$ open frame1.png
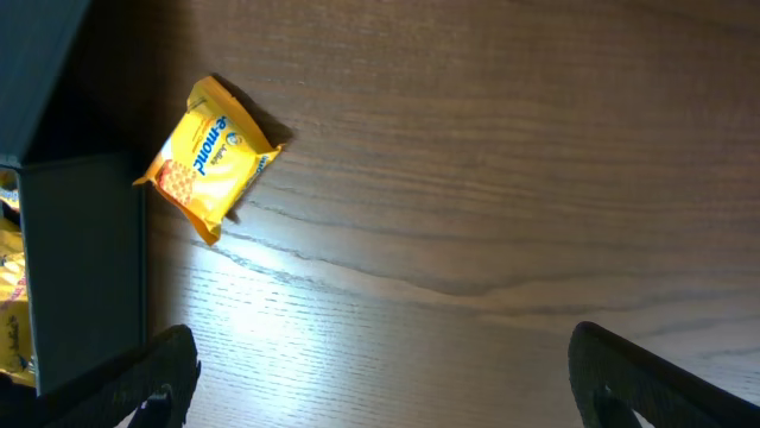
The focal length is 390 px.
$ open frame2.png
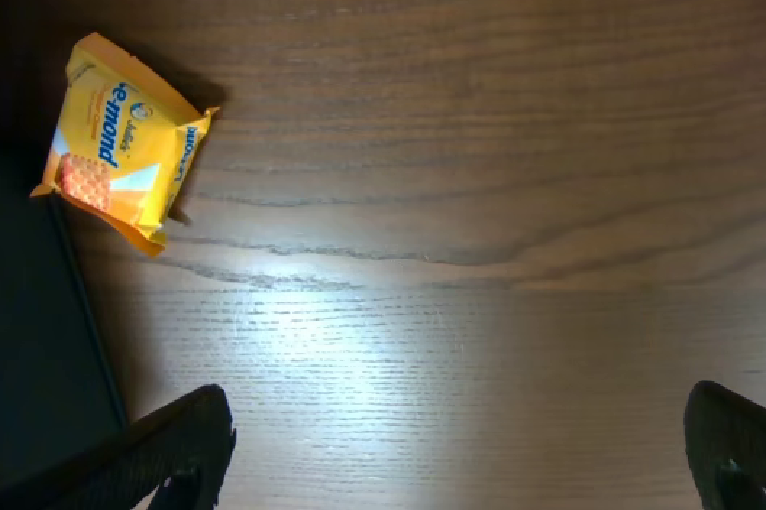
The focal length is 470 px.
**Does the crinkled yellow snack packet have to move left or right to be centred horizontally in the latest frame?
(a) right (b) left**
(a) right

